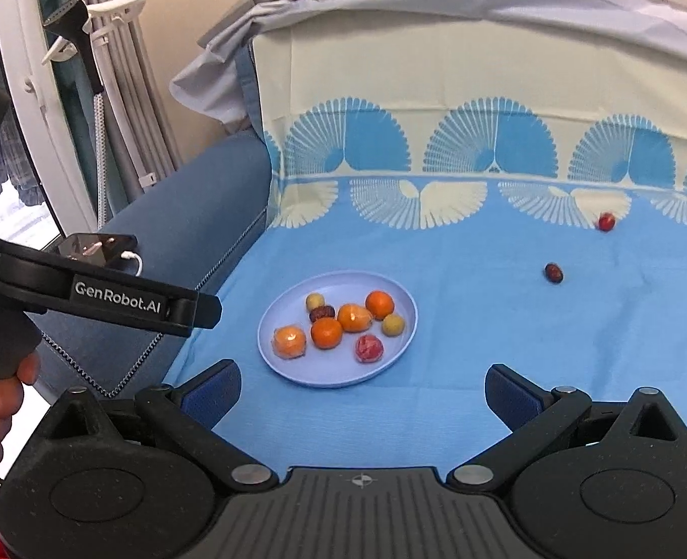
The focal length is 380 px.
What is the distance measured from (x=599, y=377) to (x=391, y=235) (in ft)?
1.33

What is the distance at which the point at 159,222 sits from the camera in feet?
1.70

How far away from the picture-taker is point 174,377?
43.4cm

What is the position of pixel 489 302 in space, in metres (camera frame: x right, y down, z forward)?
(0.189, 0.031, 0.463)

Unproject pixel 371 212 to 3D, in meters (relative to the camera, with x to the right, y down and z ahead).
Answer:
(0.052, -0.126, 0.705)

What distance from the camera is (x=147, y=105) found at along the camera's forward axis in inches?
37.60

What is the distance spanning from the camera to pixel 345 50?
2.158 feet

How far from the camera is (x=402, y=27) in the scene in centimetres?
60.8

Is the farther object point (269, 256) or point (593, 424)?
point (269, 256)

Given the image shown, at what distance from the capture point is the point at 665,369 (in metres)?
0.30

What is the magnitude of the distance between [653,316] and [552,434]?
1.506ft

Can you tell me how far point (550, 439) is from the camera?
0.06 m

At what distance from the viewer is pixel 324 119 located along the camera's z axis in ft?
2.37

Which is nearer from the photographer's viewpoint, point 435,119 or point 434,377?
point 434,377

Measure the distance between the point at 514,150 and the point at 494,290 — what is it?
351 millimetres

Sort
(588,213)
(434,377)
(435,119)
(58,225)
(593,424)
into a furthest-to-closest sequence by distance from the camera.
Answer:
(58,225) → (435,119) → (588,213) → (434,377) → (593,424)

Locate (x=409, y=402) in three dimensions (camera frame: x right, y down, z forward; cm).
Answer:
(6.6, 12.6, 36.9)

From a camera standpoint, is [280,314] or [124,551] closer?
[124,551]

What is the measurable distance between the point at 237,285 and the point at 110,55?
0.81m

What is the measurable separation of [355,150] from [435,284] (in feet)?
1.19

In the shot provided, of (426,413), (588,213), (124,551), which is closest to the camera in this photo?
(124,551)

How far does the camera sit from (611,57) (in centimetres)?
50.3

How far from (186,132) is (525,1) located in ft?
3.36
